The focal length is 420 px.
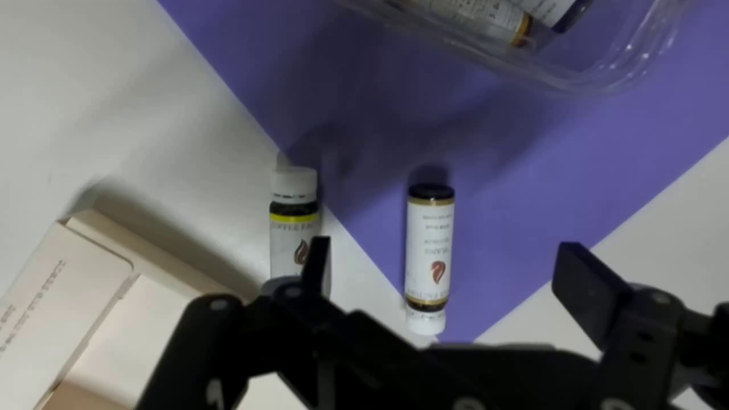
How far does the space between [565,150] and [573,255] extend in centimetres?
11.5

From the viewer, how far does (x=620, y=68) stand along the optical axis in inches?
9.18

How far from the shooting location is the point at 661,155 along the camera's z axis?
0.255 meters

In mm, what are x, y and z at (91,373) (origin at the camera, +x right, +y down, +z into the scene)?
(-139, 85, 212)

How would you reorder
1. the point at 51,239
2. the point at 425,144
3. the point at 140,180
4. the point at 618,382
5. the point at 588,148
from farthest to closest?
the point at 588,148 > the point at 425,144 > the point at 140,180 > the point at 51,239 > the point at 618,382

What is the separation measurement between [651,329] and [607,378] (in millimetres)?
27

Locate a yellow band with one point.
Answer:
[294, 218]

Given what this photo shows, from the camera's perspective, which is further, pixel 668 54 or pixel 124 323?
pixel 668 54

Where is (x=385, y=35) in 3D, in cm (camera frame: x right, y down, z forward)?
(0.9, -8.3, 20.2)

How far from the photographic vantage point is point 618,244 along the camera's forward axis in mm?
267

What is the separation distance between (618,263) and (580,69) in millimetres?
128

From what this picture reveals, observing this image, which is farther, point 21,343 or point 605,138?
point 605,138

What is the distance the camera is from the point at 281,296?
0.369ft

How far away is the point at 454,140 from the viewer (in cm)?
22.4

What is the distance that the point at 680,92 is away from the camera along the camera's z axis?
0.246 meters

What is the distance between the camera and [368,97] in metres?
0.208

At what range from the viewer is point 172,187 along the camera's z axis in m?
0.200

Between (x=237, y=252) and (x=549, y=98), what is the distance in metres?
0.187
